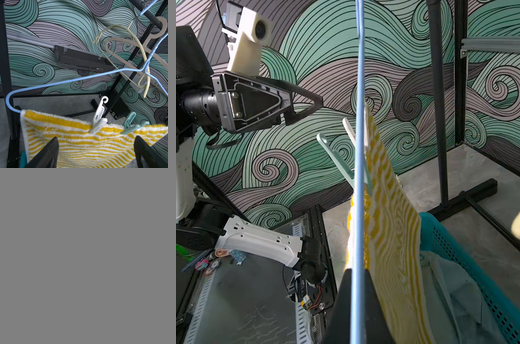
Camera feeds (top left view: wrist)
The z-distance from the camera to the cloth near (80, 142) is 179 mm.
Measured against the claw, the cloth near (80, 142) lies left.
To line up on the cloth near (80, 142), the camera view shows the gripper should go down.
